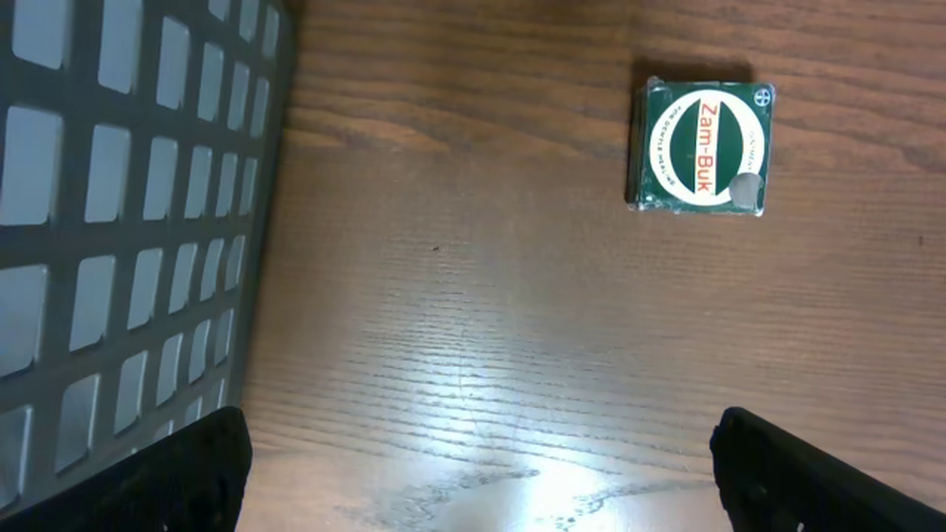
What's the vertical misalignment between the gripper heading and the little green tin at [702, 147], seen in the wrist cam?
0.02 m up
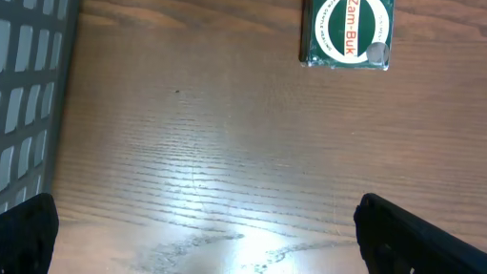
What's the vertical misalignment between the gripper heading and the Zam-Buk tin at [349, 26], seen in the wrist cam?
0.02 m up
